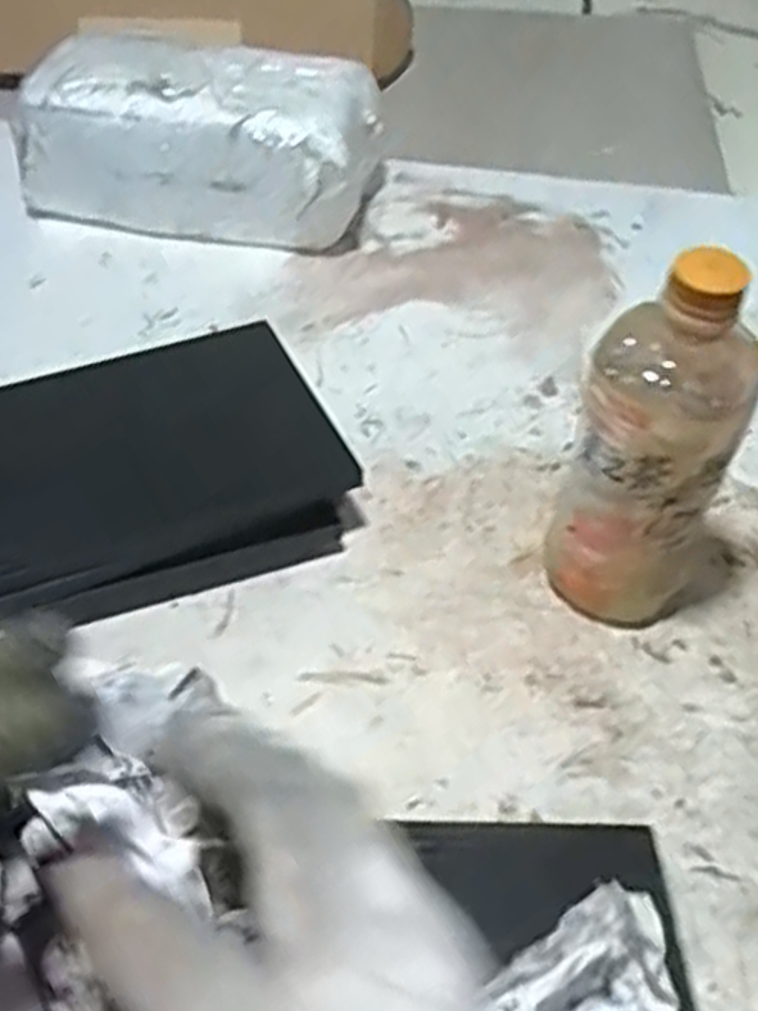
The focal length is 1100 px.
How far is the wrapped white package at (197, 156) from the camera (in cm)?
77.3
